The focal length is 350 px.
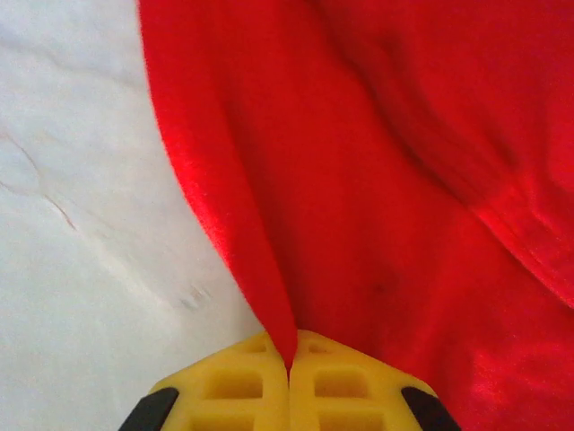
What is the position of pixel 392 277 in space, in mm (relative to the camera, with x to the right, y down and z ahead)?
(30, 16, 96)

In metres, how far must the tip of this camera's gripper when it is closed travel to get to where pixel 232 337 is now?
0.016

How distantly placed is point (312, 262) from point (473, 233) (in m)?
0.046

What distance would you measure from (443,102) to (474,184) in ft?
0.078

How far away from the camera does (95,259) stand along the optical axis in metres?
0.094

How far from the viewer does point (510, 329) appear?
9.8 cm

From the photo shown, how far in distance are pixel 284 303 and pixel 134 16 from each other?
8.3 cm

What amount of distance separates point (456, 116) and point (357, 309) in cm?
5.7

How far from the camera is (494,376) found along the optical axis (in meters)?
0.098

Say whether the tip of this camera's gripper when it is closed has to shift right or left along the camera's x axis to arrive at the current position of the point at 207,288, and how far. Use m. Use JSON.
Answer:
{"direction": "left", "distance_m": 0.022}

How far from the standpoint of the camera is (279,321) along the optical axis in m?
0.084

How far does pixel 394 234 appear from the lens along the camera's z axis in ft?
0.314

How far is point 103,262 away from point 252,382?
0.173 ft

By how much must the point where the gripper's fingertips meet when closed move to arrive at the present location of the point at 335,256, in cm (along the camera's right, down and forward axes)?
(1.3, -2.5, 0.1)

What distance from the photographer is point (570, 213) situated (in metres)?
0.096

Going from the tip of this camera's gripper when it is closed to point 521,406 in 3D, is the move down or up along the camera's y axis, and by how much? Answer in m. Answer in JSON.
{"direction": "down", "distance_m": 0.019}

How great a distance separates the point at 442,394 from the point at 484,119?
7.6 centimetres

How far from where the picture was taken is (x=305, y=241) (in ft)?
0.303

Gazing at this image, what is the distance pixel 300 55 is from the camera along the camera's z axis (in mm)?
89

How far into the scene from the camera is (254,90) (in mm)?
88

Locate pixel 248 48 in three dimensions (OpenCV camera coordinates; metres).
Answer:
(-0.008, -0.041, 0.086)

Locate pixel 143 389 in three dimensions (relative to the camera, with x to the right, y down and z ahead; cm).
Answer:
(-3.9, 4.8, 9.7)
